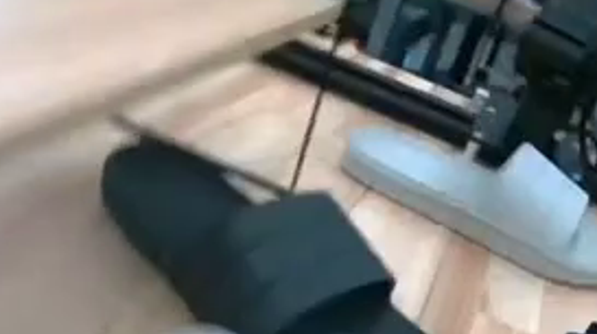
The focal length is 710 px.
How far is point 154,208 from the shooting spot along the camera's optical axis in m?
0.42

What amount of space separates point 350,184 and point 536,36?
0.24 meters

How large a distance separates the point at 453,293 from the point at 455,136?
0.985ft

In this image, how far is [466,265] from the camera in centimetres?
51.6

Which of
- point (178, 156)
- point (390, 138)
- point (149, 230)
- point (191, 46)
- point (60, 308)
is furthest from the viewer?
point (390, 138)

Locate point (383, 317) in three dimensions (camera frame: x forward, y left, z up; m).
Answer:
(0.380, -0.047, -0.083)

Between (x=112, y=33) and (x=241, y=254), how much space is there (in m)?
0.12

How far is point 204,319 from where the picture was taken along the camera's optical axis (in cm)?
37.3

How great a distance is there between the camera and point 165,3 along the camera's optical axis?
0.35 metres

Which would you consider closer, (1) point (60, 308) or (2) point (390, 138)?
(1) point (60, 308)

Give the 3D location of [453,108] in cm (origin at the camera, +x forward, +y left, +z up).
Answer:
(79.7, -17.7, 6.6)

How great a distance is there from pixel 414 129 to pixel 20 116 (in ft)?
1.86

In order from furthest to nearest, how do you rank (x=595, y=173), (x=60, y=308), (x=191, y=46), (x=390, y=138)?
(x=595, y=173), (x=390, y=138), (x=60, y=308), (x=191, y=46)

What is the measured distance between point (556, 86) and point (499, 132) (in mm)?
77

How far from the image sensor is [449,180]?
0.58m

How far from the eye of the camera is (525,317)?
1.544ft

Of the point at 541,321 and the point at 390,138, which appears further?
the point at 390,138

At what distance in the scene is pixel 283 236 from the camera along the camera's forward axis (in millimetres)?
369

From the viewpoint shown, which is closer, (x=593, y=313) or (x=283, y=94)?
(x=593, y=313)

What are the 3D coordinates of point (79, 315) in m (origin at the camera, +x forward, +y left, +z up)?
(0.363, 0.108, -0.075)

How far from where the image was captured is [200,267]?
374 mm

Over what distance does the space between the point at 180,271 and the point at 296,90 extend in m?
0.38

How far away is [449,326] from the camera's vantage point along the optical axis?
43.8cm
